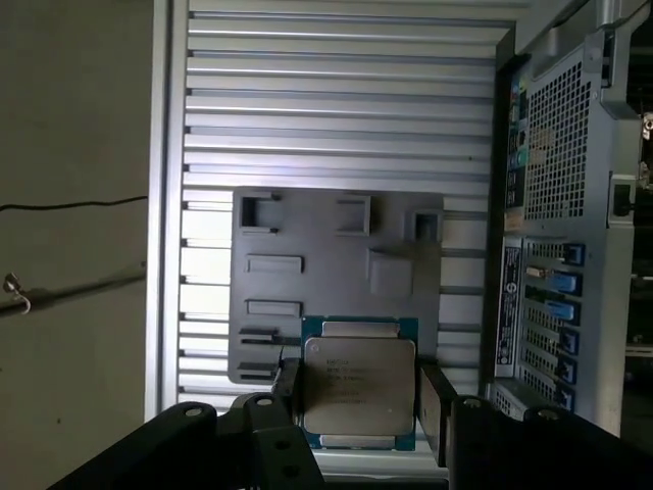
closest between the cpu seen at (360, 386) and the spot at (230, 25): the cpu seen at (360, 386)
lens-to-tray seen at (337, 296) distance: 42.1 cm
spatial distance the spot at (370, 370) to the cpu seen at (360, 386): 0.7 cm
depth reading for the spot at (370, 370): 15.6 cm
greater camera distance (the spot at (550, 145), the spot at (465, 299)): the spot at (465, 299)
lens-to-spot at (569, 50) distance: 29.7 cm
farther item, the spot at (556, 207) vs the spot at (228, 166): the spot at (228, 166)
